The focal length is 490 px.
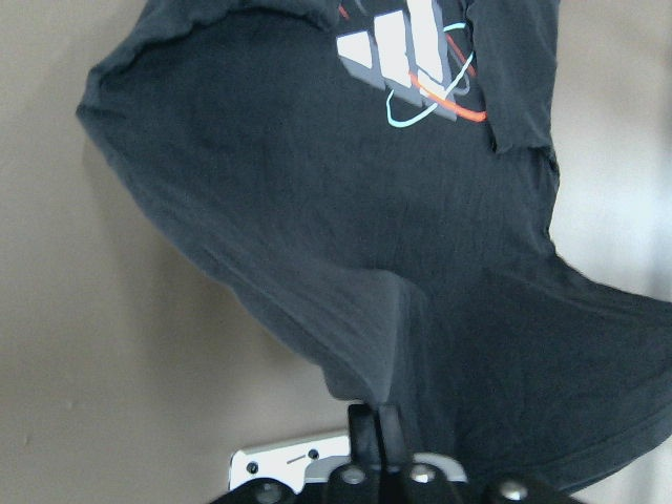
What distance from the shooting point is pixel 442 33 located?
1.522ft

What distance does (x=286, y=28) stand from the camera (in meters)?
0.395

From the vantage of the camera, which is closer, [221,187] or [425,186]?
[221,187]

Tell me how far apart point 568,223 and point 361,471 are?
1.533ft

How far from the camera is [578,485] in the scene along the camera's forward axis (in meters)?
0.318

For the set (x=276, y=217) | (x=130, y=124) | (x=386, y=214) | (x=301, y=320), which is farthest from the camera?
(x=386, y=214)

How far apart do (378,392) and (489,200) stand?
34.0cm

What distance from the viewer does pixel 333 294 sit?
301 mm

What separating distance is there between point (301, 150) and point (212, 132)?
7.2cm

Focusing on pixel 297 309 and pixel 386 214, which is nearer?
pixel 297 309

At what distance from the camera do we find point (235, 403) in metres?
0.344

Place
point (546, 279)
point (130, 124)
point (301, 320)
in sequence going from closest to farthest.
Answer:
point (301, 320)
point (130, 124)
point (546, 279)

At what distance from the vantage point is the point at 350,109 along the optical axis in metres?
0.413

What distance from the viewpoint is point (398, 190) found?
428mm

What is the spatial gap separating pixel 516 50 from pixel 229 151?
0.335 meters

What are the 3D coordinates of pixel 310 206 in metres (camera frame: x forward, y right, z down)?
(0.387, -0.021, -0.038)

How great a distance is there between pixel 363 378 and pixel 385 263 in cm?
22.1

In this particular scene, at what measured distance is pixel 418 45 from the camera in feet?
1.479

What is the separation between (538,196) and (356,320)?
0.341 m

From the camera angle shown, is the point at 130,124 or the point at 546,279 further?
the point at 546,279

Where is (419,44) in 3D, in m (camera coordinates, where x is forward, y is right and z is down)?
(0.451, 0.077, -0.194)

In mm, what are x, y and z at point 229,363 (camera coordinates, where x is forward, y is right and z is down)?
(332, -73, 74)

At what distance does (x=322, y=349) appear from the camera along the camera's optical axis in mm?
240
